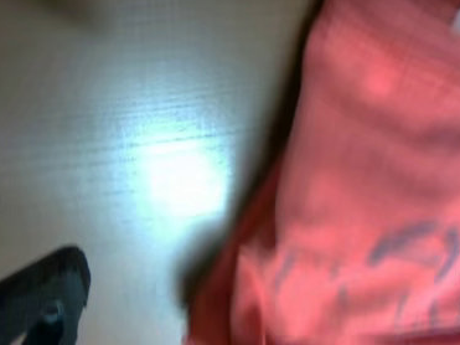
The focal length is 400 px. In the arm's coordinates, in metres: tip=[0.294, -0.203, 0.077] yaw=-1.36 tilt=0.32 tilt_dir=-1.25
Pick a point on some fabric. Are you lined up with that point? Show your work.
Fabric: pixel (453, 128)
Going straight down, the gripper lands at: (213, 121)
Error right in the picture ~ 0.109 m
Error up in the picture ~ -0.010 m
Picture right, in the arm's axes = (cos(yaw), sin(yaw)) = (cos(-1.36), sin(-1.36)) = (0.209, -0.978)
Picture up, in the arm's axes = (-sin(yaw), cos(yaw)) = (0.978, 0.209)
Move = error right * picture right + error up * picture up = 0.109 * (0.209, -0.978) + (-0.010) * (0.978, 0.209) = (0.013, -0.109) m
Goal = tip + move = (0.294, -0.203) + (0.013, -0.109) = (0.307, -0.312) m
Length of the move = sqrt(0.013**2 + (-0.109)**2) = 0.110 m
Lined up (within 0.02 m)? 0.110 >= 0.02, so no
